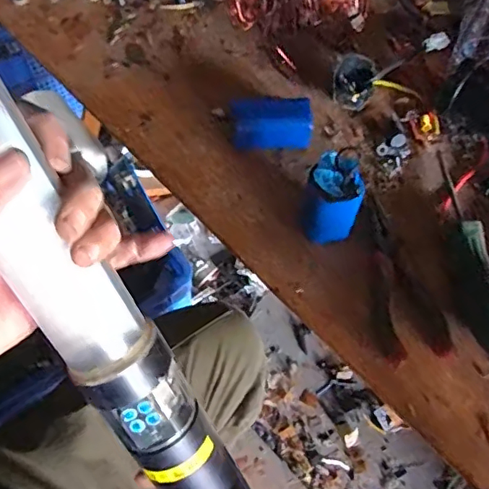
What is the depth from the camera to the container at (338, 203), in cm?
42.0
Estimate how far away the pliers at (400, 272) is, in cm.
42.7
